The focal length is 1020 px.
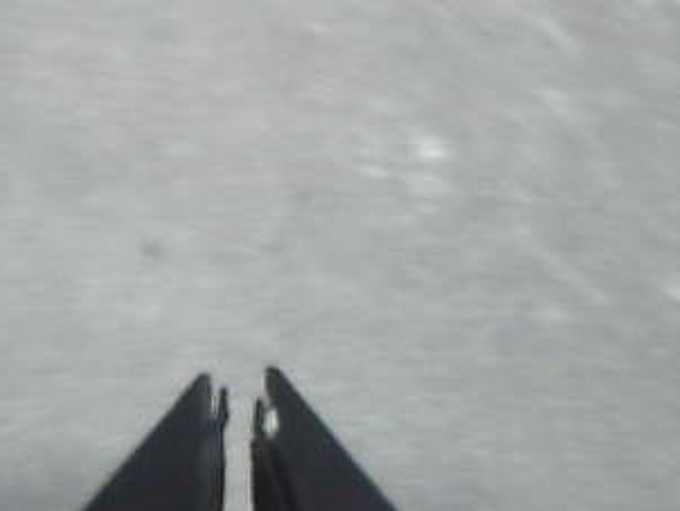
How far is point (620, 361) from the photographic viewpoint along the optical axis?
0.811 feet

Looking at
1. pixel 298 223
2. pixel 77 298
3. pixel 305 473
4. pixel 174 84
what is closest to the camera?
pixel 305 473

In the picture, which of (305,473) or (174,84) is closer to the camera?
(305,473)

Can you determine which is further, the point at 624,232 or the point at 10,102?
the point at 624,232

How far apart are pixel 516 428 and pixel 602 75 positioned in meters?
0.138

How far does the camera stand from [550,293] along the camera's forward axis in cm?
25.5

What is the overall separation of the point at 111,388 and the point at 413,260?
0.082 metres

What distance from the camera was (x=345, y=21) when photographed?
0.310 meters

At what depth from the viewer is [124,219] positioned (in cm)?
23.8

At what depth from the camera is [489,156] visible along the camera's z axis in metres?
0.284

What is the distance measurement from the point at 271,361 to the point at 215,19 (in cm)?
12.0

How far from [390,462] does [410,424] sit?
1.1 cm

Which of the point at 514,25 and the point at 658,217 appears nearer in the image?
the point at 658,217

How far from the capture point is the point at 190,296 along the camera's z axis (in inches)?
8.98

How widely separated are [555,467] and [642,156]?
0.112 meters

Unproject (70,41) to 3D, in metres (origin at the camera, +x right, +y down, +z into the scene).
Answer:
(-0.074, -0.059, 0.274)

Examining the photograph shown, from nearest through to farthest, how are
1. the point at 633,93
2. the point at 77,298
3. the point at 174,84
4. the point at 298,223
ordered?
the point at 77,298 < the point at 298,223 < the point at 174,84 < the point at 633,93

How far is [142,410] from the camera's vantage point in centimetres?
20.7

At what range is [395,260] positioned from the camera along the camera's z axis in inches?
9.86

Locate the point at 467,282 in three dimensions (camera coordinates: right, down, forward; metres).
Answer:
(0.030, 0.006, 0.252)

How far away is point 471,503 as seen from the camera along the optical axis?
213mm

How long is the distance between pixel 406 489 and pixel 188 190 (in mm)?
88

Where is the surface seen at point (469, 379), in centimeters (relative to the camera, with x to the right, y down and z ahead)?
(2.8, 2.7, 23.3)
